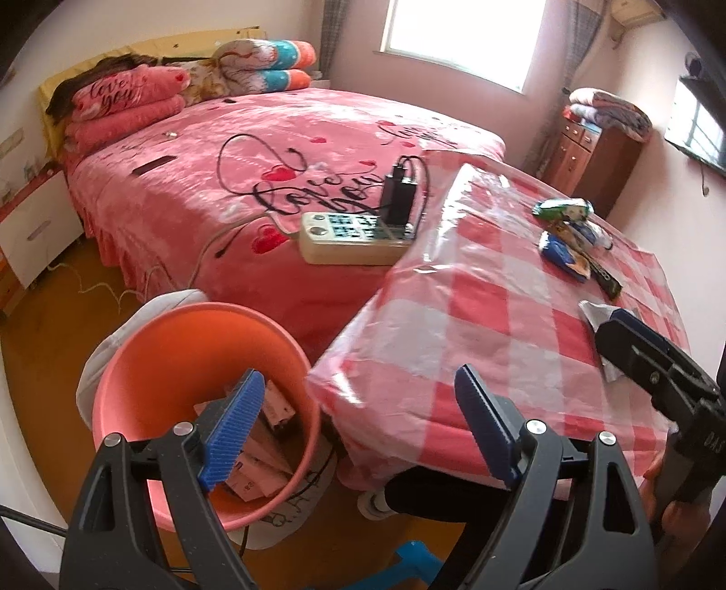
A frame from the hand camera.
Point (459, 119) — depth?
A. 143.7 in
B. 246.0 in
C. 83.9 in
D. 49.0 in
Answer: C
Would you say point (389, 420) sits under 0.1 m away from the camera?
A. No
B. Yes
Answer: A
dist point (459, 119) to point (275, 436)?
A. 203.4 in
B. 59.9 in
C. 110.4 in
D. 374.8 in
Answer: C
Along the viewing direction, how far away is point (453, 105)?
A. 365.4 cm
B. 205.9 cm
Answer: B
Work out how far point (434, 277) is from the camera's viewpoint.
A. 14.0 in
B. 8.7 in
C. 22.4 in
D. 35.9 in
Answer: B
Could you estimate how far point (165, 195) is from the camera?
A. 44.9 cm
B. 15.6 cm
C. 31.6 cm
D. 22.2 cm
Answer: A
